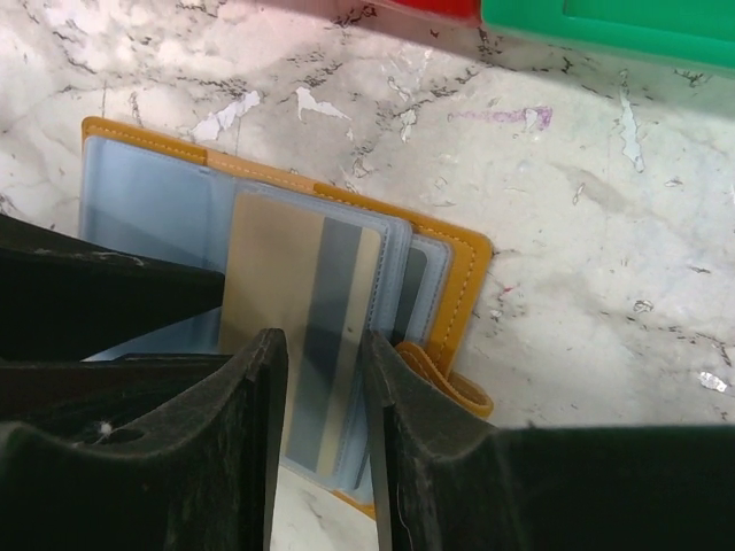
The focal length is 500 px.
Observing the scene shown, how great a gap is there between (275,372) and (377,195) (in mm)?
62

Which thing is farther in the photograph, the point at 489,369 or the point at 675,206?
the point at 489,369

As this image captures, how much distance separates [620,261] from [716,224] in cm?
2.1

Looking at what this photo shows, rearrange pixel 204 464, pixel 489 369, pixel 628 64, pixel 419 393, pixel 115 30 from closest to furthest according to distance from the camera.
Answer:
pixel 204 464, pixel 419 393, pixel 628 64, pixel 489 369, pixel 115 30

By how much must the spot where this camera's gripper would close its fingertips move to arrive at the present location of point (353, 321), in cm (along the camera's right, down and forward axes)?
(0.9, -0.5, 0.4)

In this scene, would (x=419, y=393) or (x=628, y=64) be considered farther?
(x=628, y=64)

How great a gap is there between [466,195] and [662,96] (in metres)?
0.050

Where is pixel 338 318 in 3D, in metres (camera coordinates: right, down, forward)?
(-0.009, 0.013, 0.155)

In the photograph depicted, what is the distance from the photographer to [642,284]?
0.126 metres

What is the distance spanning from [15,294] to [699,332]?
182 millimetres

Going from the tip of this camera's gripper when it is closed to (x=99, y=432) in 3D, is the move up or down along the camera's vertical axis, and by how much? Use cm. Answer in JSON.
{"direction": "down", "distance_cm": 2.1}

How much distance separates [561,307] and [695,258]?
0.032 metres

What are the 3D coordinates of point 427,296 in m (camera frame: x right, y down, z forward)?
(0.017, 0.006, 0.147)

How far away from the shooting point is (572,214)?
13.0cm

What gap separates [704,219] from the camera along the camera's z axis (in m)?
0.118

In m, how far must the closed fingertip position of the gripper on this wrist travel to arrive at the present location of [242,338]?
0.039

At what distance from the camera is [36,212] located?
227mm

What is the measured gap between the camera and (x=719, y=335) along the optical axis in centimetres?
12.2

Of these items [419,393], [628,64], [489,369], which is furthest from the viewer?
[489,369]

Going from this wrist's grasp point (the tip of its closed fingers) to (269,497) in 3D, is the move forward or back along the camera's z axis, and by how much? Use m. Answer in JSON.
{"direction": "back", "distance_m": 0.039}

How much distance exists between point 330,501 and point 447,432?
0.128 meters

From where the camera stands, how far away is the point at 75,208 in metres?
0.213

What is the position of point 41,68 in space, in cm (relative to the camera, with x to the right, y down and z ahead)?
(-14.0, -8.9, 20.5)

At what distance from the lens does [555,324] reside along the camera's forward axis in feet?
0.450

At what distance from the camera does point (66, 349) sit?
0.160 m

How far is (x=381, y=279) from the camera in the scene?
14.7cm
